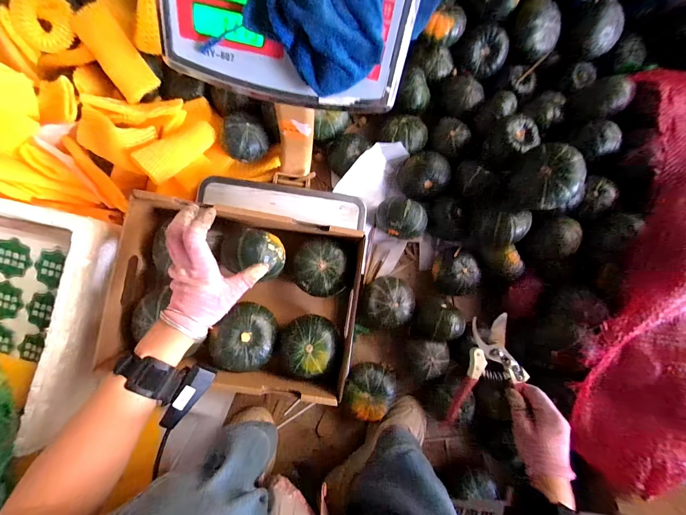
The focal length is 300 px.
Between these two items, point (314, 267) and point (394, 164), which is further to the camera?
point (394, 164)

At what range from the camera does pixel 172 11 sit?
0.28 m

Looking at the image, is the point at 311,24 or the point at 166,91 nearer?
the point at 311,24

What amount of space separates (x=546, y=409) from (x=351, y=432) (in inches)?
13.83

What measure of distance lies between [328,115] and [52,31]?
45.5 centimetres

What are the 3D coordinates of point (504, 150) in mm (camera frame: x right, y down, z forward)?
(285, -188, 531)

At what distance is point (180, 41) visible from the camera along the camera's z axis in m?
0.29

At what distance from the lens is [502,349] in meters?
0.47

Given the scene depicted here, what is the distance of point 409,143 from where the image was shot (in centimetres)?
57.0

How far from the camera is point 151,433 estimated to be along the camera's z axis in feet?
1.78

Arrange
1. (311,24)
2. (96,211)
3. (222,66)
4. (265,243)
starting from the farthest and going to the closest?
(96,211), (265,243), (222,66), (311,24)

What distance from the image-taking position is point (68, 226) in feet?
1.39

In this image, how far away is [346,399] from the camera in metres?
0.62

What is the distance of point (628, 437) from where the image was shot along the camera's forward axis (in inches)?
16.66

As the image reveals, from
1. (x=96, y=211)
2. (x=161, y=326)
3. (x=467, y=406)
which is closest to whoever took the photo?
(x=161, y=326)

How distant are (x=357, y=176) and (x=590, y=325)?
450 millimetres

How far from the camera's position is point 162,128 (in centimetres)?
51.8

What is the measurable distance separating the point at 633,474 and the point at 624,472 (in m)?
0.01

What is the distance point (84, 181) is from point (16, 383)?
1.057 feet

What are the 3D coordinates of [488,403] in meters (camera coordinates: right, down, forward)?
(0.274, 0.275, 0.565)

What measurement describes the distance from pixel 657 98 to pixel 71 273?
92.1cm

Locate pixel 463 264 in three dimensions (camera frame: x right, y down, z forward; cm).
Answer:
(23.2, 1.3, 57.7)

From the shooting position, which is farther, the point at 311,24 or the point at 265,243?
the point at 265,243
